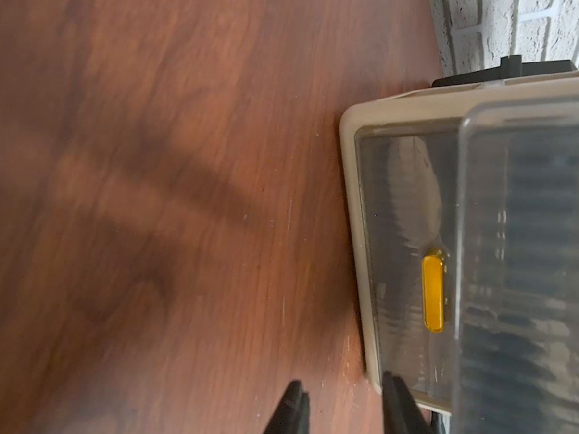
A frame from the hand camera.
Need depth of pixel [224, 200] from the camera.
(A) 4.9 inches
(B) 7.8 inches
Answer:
A
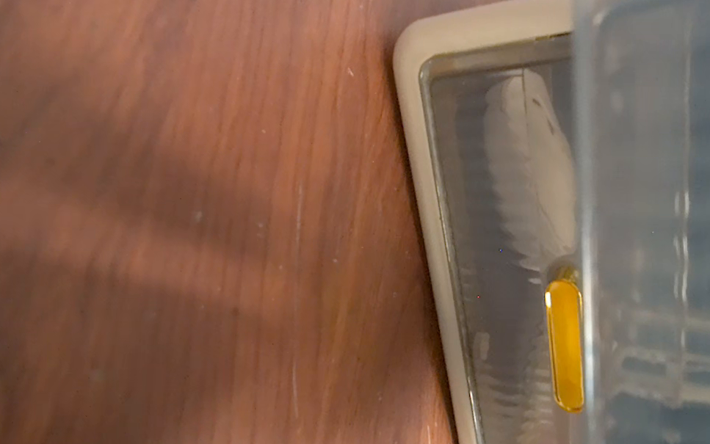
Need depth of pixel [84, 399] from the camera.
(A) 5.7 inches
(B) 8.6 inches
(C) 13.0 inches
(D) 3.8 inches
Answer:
D
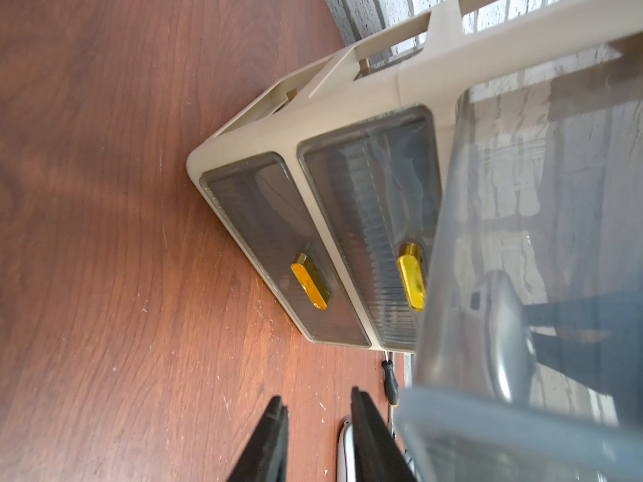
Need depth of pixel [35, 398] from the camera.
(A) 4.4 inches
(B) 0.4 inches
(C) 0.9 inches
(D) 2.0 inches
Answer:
A
